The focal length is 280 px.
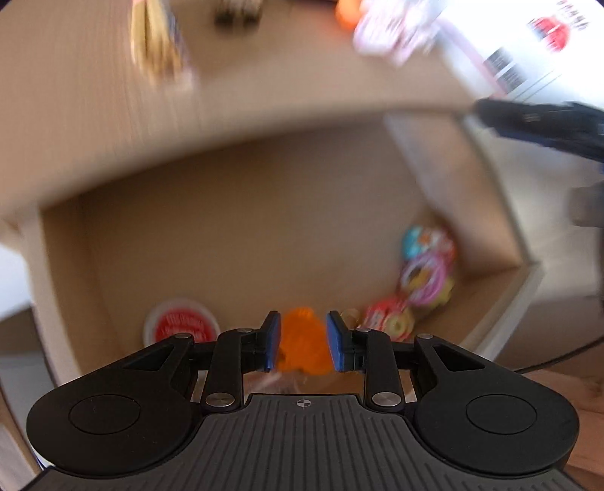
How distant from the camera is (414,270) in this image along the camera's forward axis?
29.3cm

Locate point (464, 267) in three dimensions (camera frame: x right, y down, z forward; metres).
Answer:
(0.201, 0.025, 0.324)

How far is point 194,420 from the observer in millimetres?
51

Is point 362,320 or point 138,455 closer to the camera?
point 138,455

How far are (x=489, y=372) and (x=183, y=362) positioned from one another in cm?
9.0

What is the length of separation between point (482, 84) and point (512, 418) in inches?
15.50

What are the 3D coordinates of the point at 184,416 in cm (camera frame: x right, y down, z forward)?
(-2.8, 3.8, 5.0)

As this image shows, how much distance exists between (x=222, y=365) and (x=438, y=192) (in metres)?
0.321

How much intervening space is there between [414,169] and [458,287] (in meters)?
0.157

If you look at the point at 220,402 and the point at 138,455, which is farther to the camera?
the point at 220,402

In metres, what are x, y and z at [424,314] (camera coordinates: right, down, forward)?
(0.132, 0.076, 0.295)

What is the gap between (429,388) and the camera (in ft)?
0.219

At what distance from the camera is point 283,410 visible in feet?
0.184

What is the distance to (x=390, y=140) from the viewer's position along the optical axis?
323mm

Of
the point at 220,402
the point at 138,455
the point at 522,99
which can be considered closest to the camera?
the point at 138,455

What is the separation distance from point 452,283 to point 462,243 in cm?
5.8

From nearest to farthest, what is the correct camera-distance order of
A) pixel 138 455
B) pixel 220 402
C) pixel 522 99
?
pixel 138 455
pixel 220 402
pixel 522 99

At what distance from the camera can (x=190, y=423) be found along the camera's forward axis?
0.049 metres

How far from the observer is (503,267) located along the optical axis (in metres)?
0.284

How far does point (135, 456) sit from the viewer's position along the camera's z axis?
0.036 meters

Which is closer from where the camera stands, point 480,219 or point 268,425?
point 268,425

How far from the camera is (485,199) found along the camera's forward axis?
273mm

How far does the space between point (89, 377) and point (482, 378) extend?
0.109 meters
